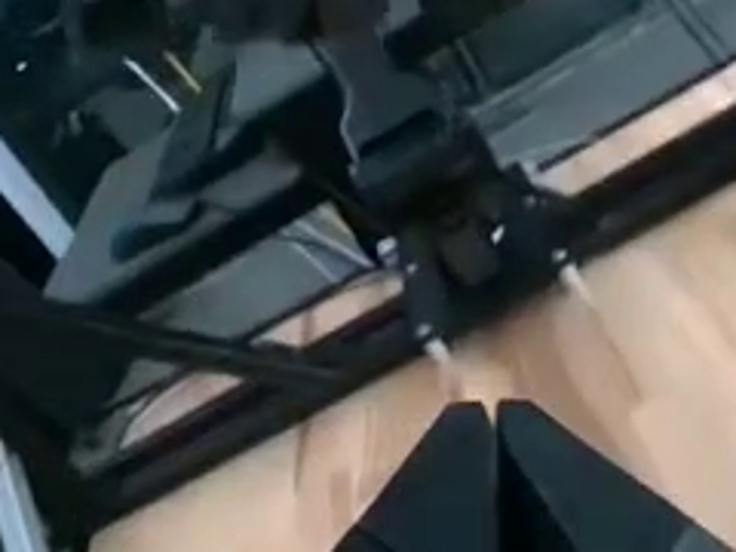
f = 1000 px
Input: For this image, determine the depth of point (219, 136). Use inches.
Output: Point (219, 136) sits about 47.5 in away.
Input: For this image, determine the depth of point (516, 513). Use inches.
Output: Point (516, 513) sits about 3.4 in away.
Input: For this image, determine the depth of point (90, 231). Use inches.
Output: Point (90, 231) sits about 50.9 in away.
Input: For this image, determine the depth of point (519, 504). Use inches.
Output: Point (519, 504) sits about 3.3 in away.
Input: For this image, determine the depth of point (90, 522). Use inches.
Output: Point (90, 522) sits about 30.1 in away.
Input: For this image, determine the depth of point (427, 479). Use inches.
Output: Point (427, 479) sits about 3.2 in away.
